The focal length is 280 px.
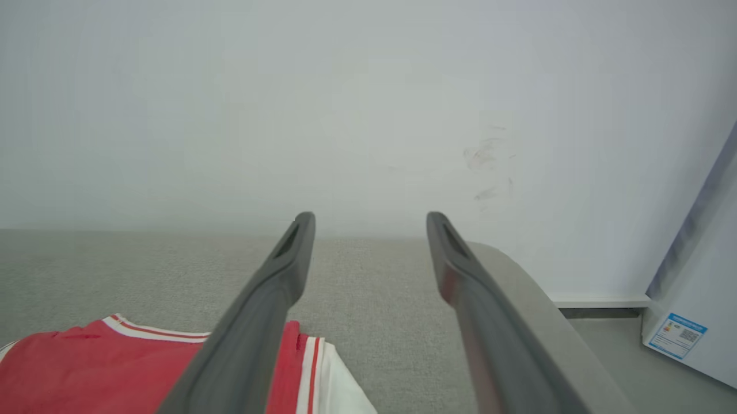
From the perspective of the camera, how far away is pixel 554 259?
698 mm

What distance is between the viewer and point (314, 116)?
56.4 cm

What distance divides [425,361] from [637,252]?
0.767 m

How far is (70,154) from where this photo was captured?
1.960 feet

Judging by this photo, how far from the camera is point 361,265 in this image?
39.9 cm

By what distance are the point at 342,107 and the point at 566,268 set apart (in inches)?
26.97

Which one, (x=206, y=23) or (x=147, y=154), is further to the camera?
(x=147, y=154)

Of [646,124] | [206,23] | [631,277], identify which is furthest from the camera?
[631,277]

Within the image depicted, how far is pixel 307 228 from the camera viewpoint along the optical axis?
0.323 ft

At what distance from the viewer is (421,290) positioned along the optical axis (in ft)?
1.178

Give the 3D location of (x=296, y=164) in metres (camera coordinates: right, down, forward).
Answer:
(-0.152, -0.085, 0.602)

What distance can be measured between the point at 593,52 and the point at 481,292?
2.206 feet

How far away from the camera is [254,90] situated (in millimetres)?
545

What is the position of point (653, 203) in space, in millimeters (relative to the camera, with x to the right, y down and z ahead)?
(678, 0, 637)

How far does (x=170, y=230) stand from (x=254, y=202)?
9.12 inches

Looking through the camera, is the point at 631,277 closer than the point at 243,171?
No

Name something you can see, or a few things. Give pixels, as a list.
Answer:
- pale cabinet (702, 299)

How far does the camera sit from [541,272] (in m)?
0.713
